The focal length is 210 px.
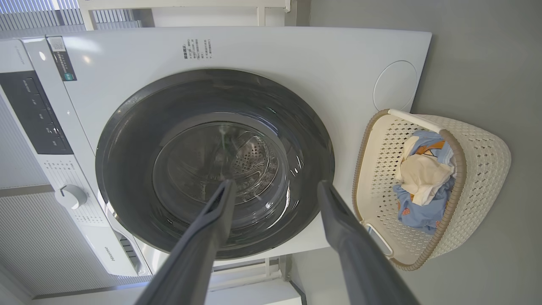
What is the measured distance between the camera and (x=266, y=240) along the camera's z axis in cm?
52.0

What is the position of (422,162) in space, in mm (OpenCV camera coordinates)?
(281, 19, 383)

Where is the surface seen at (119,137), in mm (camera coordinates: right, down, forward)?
(-236, -24, 323)

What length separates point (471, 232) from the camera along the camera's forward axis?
0.334m

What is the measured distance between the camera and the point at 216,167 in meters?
0.483

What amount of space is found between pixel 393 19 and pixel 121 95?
61.6 cm

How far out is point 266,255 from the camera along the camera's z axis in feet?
1.960

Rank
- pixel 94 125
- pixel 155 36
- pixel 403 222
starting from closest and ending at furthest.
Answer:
pixel 155 36
pixel 94 125
pixel 403 222

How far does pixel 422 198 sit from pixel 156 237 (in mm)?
532

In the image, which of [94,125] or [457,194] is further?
[94,125]

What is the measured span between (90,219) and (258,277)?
1650 millimetres

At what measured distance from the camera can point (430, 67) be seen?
1.378ft

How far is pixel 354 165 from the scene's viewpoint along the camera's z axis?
1.622 feet

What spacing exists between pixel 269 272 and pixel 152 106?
1869mm

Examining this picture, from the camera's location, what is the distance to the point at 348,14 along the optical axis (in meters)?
0.691

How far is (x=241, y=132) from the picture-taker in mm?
445

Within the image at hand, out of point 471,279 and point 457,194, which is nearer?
point 457,194

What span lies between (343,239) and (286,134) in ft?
1.076

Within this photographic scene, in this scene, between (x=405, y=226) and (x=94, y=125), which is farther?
(x=405, y=226)

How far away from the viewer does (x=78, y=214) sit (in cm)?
43.1

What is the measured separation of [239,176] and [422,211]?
0.382m

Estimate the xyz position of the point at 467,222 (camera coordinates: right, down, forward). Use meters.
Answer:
(0.302, 0.108, 0.312)

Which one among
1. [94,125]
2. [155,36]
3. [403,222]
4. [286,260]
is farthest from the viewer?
[286,260]
